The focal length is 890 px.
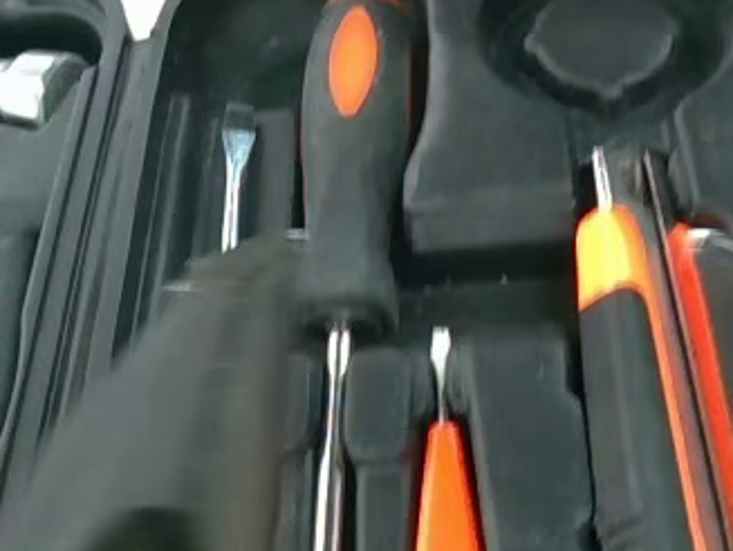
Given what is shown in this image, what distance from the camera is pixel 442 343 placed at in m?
0.168

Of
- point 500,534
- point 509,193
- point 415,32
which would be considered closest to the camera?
point 500,534

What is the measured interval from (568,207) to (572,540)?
0.216 ft

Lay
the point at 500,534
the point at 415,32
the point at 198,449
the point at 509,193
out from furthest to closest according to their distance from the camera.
the point at 415,32
the point at 509,193
the point at 500,534
the point at 198,449

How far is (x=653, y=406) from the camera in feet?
0.467

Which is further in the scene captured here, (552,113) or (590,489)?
(552,113)

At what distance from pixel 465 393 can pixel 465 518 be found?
0.072 feet

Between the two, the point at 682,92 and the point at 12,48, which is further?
the point at 12,48

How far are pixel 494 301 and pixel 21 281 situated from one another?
3.83 inches

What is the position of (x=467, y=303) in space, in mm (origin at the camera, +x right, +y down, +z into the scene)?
(20, 6, 179)

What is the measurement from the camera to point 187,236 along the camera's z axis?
0.637ft

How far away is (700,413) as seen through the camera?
0.143m

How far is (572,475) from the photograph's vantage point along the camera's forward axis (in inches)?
5.87

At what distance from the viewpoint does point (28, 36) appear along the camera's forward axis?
0.233 m

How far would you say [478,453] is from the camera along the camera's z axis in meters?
0.153

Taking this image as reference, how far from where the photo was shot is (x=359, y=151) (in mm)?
187

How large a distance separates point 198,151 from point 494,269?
0.075 meters

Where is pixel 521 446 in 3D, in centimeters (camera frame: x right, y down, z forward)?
(2.7, 2.9, 15.2)

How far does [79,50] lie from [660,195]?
0.492 feet

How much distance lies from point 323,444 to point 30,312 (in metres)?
0.065

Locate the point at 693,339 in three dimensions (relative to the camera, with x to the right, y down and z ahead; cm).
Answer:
(4.9, 1.0, 12.9)

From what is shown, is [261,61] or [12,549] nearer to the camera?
[12,549]

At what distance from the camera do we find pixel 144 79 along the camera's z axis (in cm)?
20.5
